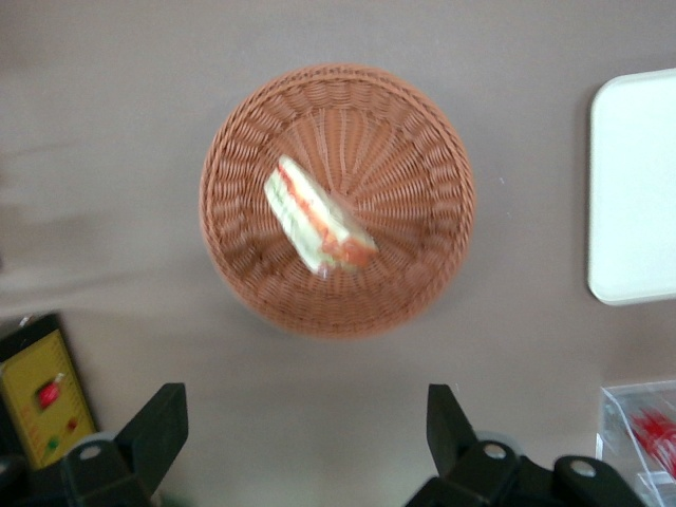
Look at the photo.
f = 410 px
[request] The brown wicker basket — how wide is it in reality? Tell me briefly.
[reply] Around 28.7 centimeters across.
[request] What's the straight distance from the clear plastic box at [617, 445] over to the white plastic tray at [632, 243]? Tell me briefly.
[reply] Somewhere around 28.6 centimeters.
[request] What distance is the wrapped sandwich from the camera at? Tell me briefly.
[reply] Looks like 36.9 centimeters.
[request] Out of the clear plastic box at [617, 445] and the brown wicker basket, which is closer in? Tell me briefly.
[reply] Closer: the brown wicker basket
